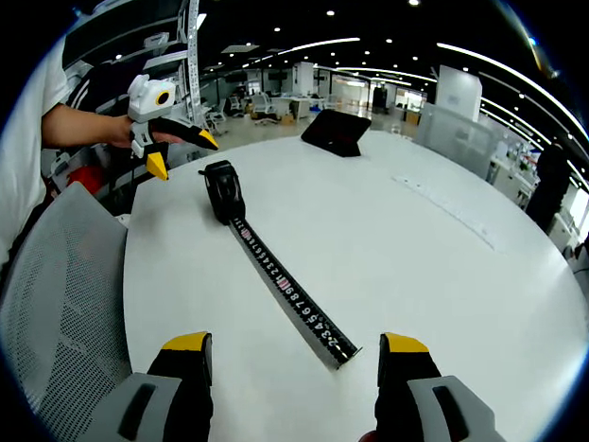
Input: please estimate depth for the surface at column 421, row 171
(in cm) Just the number.
Output: 48.3
Input: Kindly provide the distance between the surface at column 421, row 171 and the surface at column 435, row 116. (in cm) Just the number.
Output: 65.6
Input: How long would a straight line from the surface at column 264, row 215 to the surface at column 457, row 151 be? (in cm) Just the number.
Output: 107.1
Input: distance from camera to the surface at column 411, row 238? (in cm) Just the number.
Output: 26.8
